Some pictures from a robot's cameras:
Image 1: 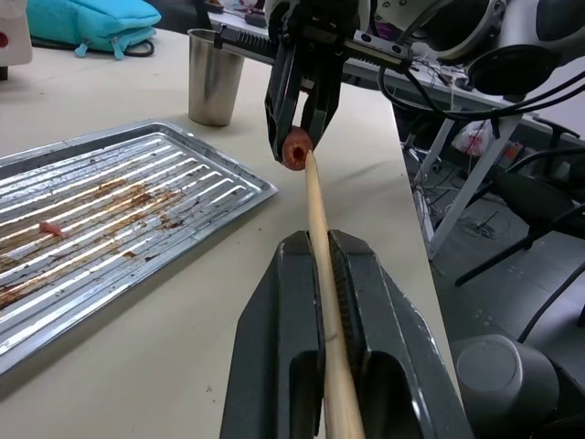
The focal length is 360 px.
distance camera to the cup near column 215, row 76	15 inches
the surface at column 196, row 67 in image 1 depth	15 inches
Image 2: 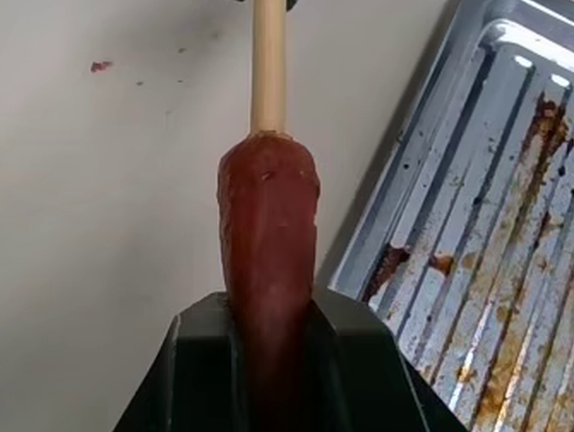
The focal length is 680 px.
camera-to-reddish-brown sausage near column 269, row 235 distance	3 inches
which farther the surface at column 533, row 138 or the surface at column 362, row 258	The surface at column 533, row 138
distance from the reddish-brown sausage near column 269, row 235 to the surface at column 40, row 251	4 inches
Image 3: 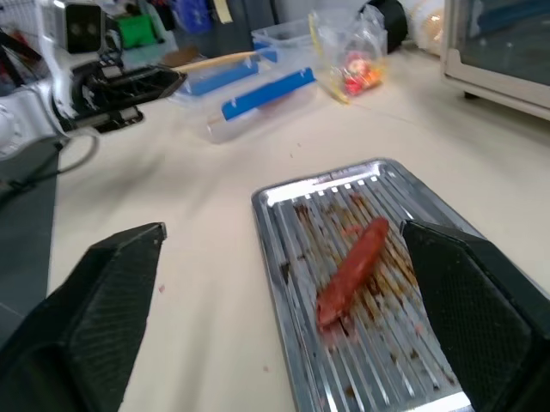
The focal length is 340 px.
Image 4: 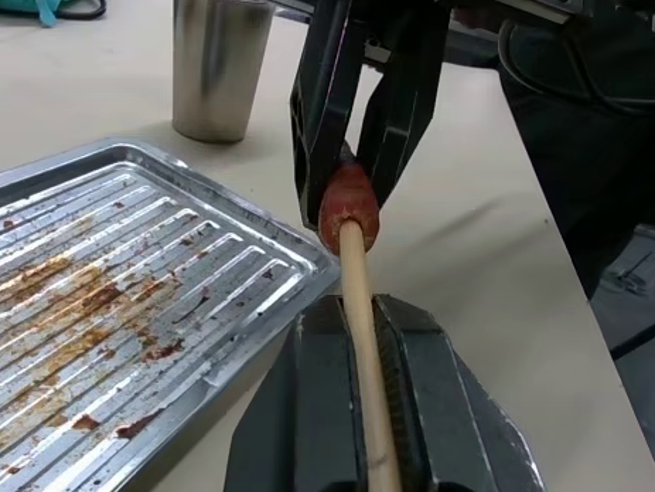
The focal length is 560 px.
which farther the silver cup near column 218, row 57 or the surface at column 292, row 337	The silver cup near column 218, row 57
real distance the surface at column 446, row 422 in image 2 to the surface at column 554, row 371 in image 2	5 inches
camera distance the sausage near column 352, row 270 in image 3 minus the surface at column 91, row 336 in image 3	6 inches
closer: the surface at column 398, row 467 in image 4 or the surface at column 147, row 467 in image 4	The surface at column 398, row 467 in image 4
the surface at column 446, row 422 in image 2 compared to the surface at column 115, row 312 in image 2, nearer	The surface at column 446, row 422 in image 2
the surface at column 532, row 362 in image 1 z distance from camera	13 inches
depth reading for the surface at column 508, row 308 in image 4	10 inches
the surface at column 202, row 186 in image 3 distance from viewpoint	15 inches
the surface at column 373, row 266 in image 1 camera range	3 inches
